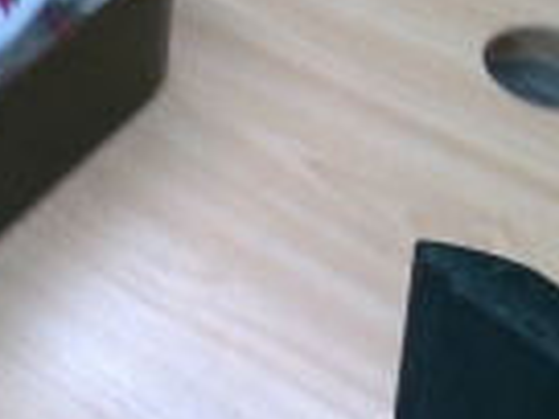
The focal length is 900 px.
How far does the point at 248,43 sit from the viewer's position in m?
0.364

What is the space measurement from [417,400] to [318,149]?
0.234m

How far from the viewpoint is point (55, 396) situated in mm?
251

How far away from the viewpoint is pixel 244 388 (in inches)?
10.39

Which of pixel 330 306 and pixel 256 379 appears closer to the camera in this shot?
pixel 256 379

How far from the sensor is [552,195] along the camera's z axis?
0.334m

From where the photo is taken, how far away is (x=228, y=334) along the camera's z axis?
0.901 feet

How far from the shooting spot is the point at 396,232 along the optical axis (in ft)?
1.024

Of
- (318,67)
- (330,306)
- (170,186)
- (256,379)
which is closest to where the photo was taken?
(256,379)

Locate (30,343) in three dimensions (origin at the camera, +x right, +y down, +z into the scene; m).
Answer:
(-0.074, 0.040, 0.260)

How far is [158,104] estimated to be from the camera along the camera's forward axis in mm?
334

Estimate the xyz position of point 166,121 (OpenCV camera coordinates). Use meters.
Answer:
(-0.042, -0.032, 0.330)

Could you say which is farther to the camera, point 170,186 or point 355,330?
point 170,186

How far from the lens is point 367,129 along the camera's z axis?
342mm

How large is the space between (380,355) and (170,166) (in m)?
0.096

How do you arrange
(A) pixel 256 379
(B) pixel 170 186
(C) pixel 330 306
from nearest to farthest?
(A) pixel 256 379, (C) pixel 330 306, (B) pixel 170 186

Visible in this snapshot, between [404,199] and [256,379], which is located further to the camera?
[404,199]

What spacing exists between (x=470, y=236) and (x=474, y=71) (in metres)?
0.083

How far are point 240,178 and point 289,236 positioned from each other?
2.9cm

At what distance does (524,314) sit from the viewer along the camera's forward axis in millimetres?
88

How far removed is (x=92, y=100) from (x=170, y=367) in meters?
0.093

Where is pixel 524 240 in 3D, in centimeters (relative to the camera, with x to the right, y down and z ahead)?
(7.6, 1.0, 31.9)

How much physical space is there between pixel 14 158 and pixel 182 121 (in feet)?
0.261
